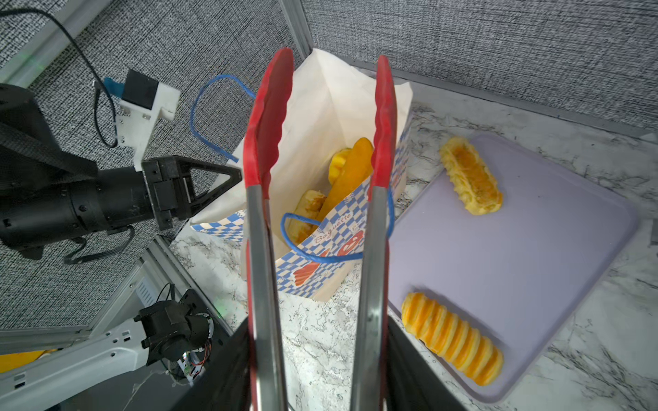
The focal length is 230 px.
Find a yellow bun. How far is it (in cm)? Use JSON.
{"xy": [338, 163], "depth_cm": 43.9}
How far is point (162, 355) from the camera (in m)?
0.402
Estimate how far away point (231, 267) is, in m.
0.559
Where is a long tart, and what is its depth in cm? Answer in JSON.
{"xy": [469, 176], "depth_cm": 41.5}
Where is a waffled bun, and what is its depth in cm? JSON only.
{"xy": [309, 206], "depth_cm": 40.7}
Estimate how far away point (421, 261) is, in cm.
43.1
